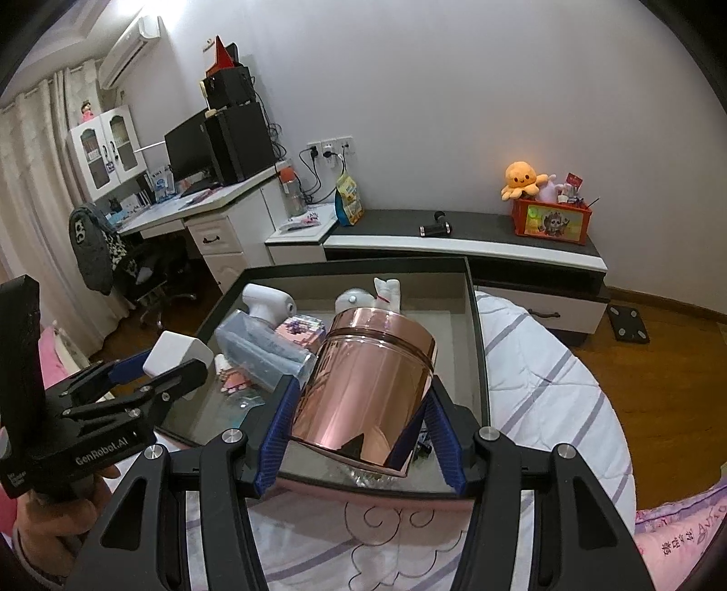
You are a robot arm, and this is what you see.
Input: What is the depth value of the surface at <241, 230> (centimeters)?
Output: 110.0 cm
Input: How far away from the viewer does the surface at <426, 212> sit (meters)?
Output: 1.233 m
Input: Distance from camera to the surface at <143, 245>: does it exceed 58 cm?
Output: yes
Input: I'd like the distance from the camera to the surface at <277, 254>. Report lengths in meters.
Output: 1.265 m
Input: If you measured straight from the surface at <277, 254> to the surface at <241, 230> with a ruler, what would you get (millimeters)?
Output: 218 mm
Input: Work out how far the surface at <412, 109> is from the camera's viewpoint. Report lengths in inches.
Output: 37.7 in
